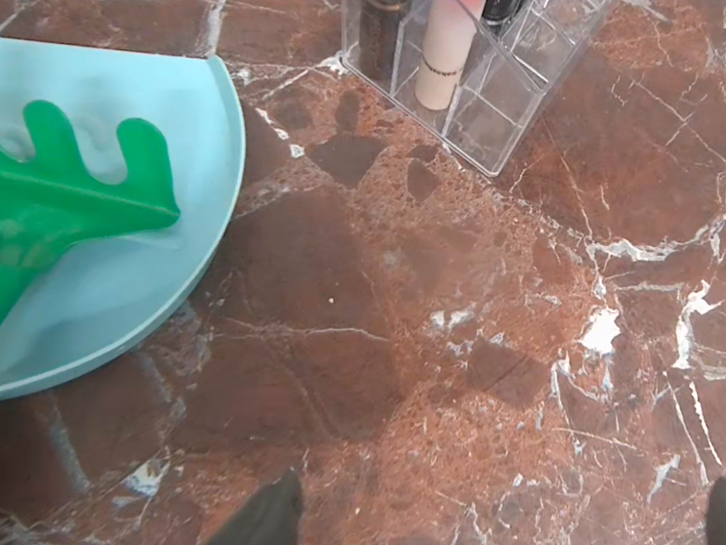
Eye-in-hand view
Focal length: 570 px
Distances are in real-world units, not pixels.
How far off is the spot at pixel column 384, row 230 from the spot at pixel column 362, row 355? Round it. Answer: 5cm
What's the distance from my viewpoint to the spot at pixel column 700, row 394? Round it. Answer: 23cm
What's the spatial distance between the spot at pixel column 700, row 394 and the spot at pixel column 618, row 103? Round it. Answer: 14cm
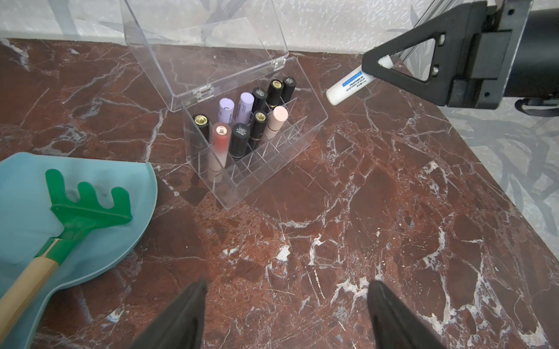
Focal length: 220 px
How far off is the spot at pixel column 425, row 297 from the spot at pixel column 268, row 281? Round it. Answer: 23cm
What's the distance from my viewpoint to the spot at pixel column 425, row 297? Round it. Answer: 31cm
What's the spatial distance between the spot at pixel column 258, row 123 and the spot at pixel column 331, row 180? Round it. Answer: 16cm
